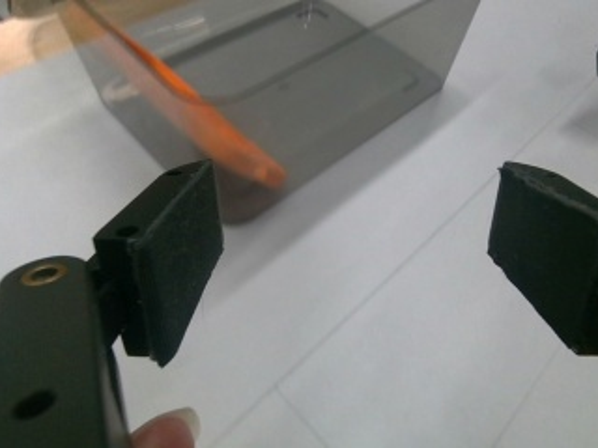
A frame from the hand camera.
In this photo, does the box at (x=324, y=83) lie less than 29 centimetres from the point the shot was taken from?
Answer:
yes
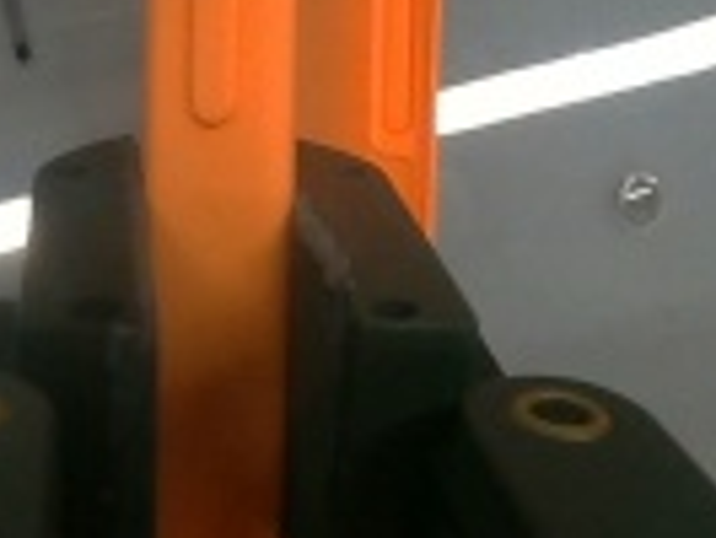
In this photo, does the spot at pixel (x=104, y=303) lie less than 6.4 centimetres from the point the shot was taken from?
Answer:
no
